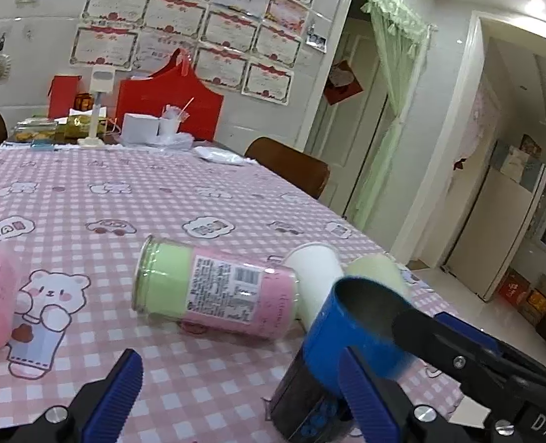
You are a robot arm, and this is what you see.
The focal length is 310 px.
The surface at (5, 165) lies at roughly 45.0 cm from the camera.
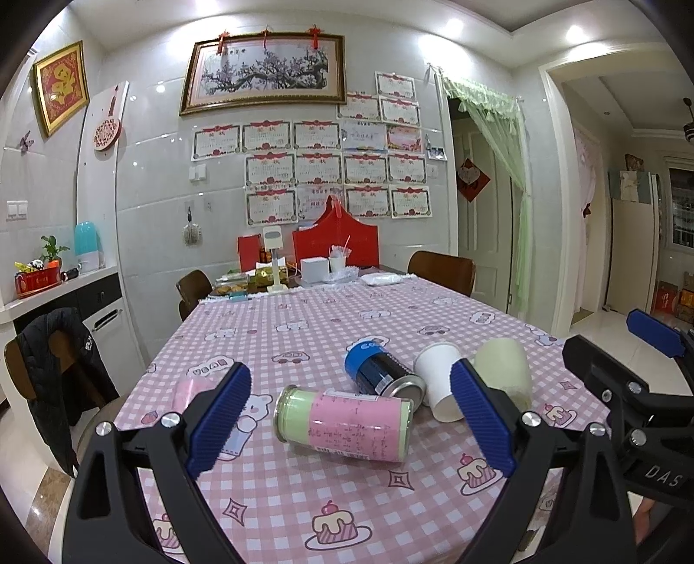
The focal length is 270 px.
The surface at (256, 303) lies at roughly 80.9 cm from the camera.
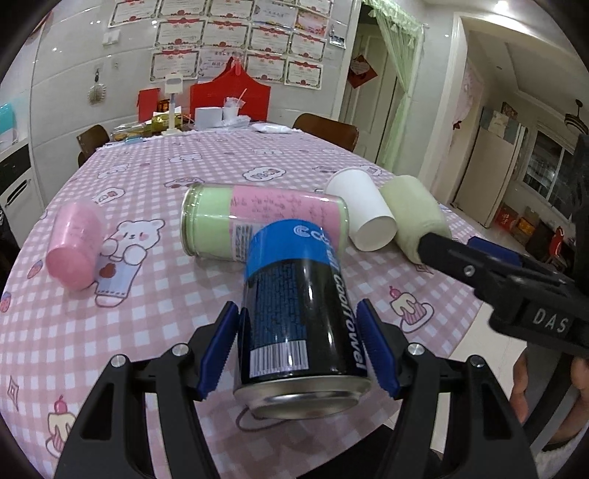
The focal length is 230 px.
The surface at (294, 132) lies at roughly 85.5 cm from the camera.
